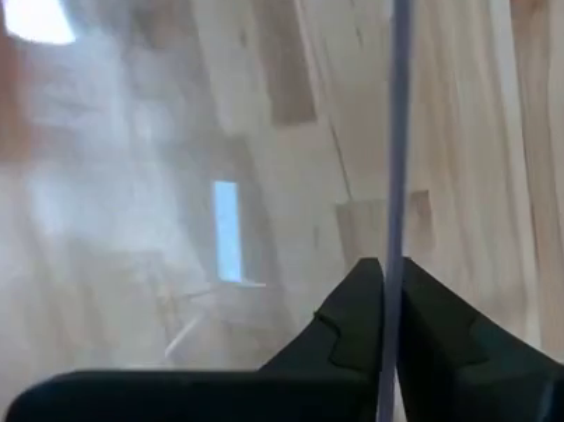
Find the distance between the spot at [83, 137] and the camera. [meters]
0.229 meters
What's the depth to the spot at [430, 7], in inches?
7.1 inches
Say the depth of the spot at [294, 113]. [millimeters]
205 millimeters
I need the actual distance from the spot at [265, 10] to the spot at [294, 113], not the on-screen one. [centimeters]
4.5 centimeters
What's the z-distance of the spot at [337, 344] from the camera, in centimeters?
6.5 centimeters
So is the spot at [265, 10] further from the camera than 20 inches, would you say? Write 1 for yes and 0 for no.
0
